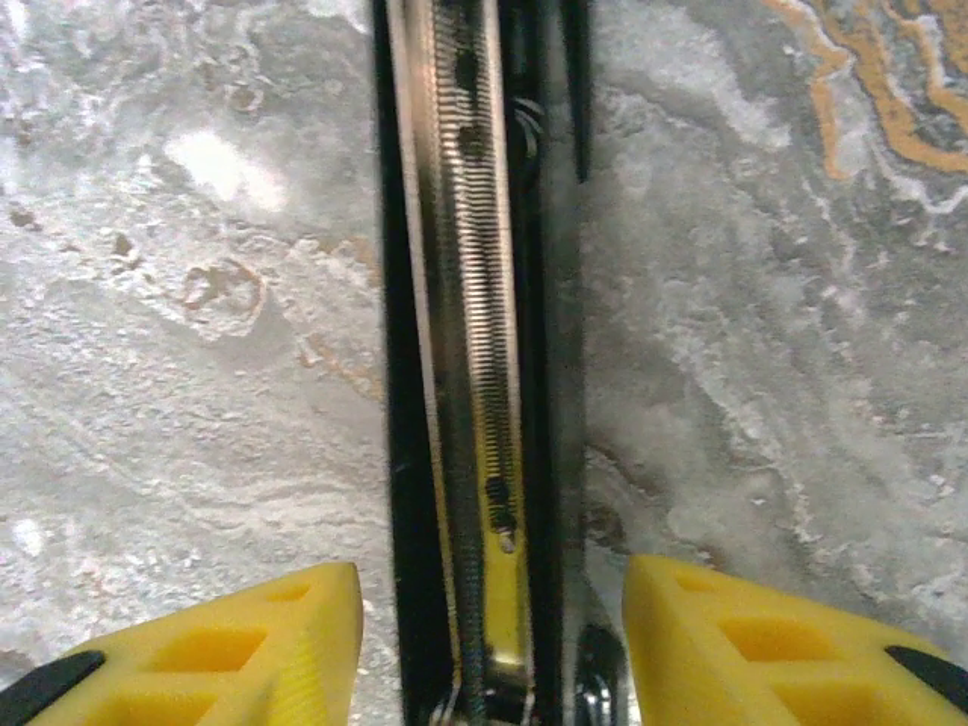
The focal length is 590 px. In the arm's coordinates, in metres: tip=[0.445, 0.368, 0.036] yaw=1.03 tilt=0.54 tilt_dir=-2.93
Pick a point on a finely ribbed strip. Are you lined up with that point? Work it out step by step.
Finely ribbed strip: at (487, 348)
Going straight down, the gripper lands at: (492, 587)
Gap right in the image ≈ 0.007 m
Gap up in the image ≈ 0.038 m
Image right, in the arm's axes = (cos(yaw), sin(yaw)) = (cos(1.03), sin(1.03)) = (0.515, 0.857)
Image up, in the arm's axes = (-sin(yaw), cos(yaw)) = (-0.857, 0.515)
Move = gap right * image right + gap up * image up = 0.007 * (0.515, 0.857) + 0.038 * (-0.857, 0.515) = (-0.029, 0.026) m
New position = tip + move = (0.445, 0.368) + (-0.029, 0.026) = (0.416, 0.394) m
Length of the move = sqrt((-0.029)^2 + 0.026^2) = 0.039 m
Lined up (within 0.02 m)? 0.039 >= 0.02, so no
